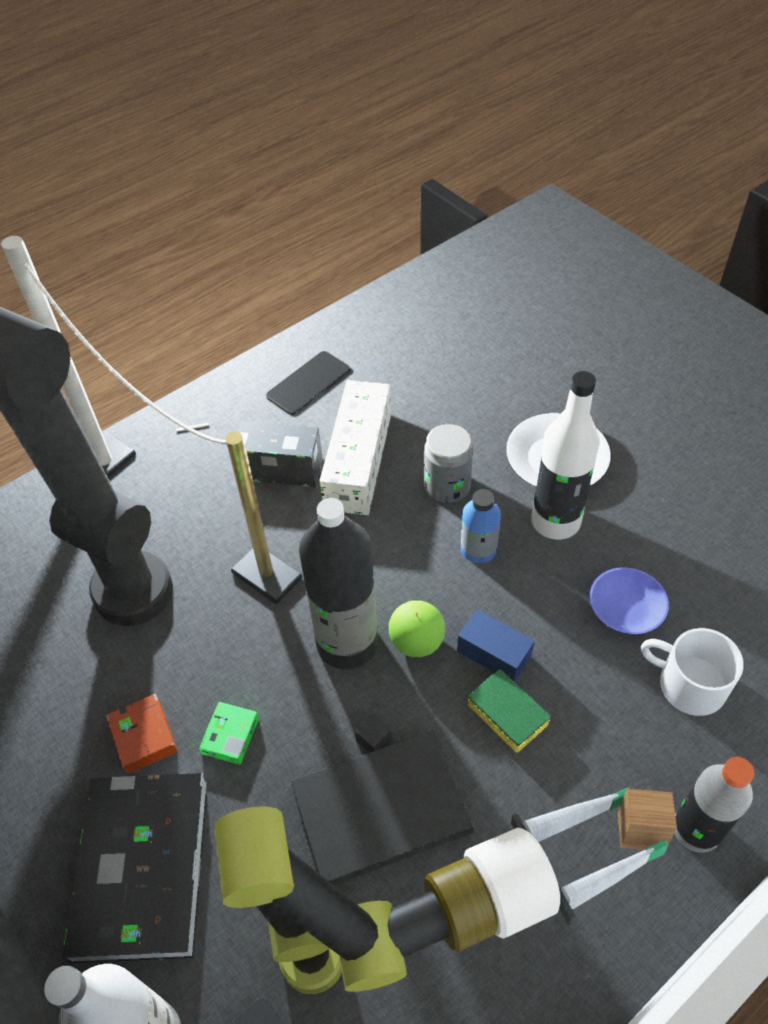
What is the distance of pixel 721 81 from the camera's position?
3323mm

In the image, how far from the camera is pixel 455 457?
4.458ft

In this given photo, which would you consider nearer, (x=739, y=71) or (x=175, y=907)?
(x=175, y=907)

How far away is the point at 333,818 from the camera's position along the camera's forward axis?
1132 millimetres

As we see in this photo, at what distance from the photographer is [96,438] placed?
1.446 metres

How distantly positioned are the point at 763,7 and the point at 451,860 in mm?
3762

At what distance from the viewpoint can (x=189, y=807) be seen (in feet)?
3.732

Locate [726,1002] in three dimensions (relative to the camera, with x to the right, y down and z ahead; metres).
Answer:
(0.182, 0.261, 0.493)

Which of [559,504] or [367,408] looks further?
[367,408]

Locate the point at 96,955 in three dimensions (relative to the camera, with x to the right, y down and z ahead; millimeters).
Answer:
(-323, 498, 1039)

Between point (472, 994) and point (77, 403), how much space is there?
95.9cm

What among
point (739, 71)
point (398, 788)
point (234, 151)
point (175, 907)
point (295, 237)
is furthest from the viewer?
point (739, 71)

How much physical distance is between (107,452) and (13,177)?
2.070 m

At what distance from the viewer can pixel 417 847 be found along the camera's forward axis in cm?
110.8

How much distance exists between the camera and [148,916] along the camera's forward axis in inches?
41.84

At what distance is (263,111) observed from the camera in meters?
3.296

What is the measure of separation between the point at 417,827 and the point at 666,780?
32.4cm
